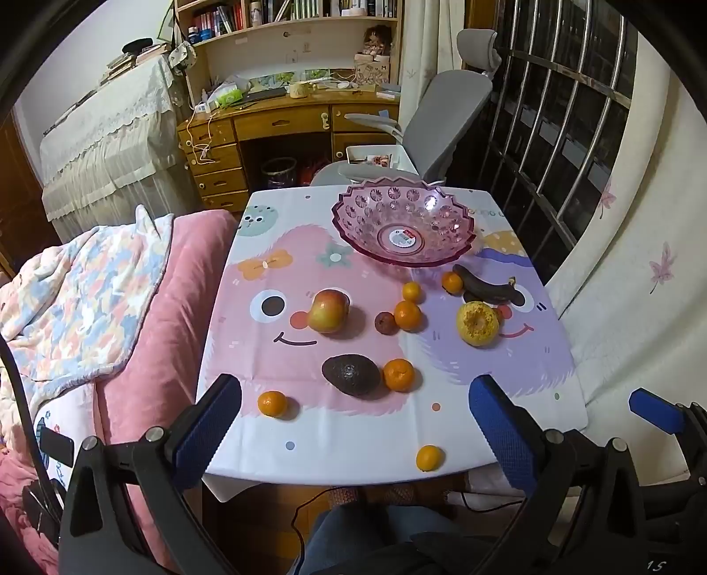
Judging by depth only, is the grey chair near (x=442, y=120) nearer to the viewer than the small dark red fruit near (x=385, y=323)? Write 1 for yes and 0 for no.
0
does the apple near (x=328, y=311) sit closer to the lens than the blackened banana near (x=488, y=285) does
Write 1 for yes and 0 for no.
1
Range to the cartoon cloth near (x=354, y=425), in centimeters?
About 35.0 cm.
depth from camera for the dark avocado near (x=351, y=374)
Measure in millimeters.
About 345 mm.
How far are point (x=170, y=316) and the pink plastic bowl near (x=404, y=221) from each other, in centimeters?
About 63.6 cm.
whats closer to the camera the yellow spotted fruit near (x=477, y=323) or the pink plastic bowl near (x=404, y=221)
The yellow spotted fruit.
